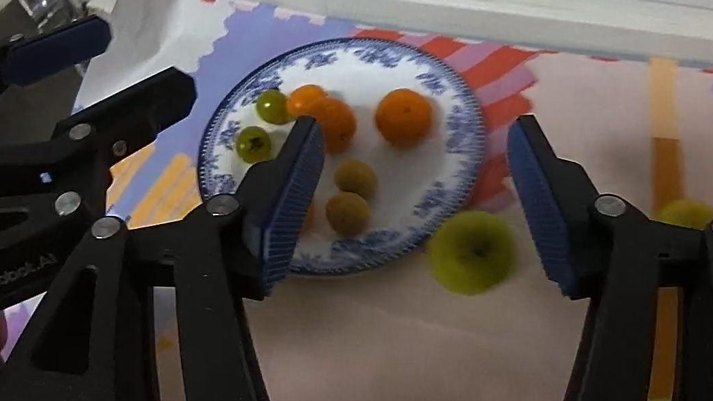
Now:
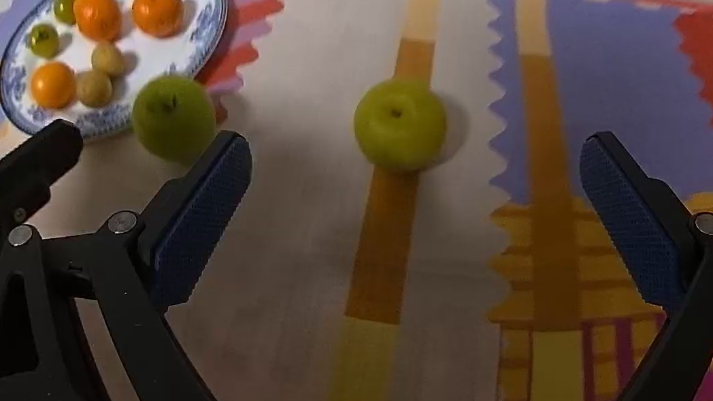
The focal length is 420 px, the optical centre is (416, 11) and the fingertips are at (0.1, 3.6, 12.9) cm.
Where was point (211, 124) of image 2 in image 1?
[518, 259]
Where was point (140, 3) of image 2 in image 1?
[388, 112]
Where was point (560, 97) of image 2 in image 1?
out of view
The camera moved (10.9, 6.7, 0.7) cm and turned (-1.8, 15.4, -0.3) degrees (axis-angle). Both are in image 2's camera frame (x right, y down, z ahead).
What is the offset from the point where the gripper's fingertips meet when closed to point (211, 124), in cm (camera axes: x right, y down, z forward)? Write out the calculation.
Same point in image 1: (518, 259)
Lens distortion: too large to triangulate
Depth: about 20.0 cm
Right of the camera: about -11.0 cm
Down from the camera: about 6.1 cm
From the fingertips = (right, down, depth) - fingertips = (-11.0, 6.1, 20.0) - (0.1, 3.6, 12.9) = (-11.1, 2.5, 7.1) cm
Between the fingers? no
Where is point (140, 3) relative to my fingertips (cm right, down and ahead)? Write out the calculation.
Same point in image 1: (388, 112)
Lens distortion: too large to triangulate
Depth: about 26.1 cm
Right of the camera: about -20.3 cm
Down from the camera: about -0.6 cm
From the fingertips = (right, down, depth) - fingertips = (-20.3, -0.6, 26.1) - (0.1, 3.6, 12.9) = (-20.4, -4.2, 13.2) cm
Between the fingers? no
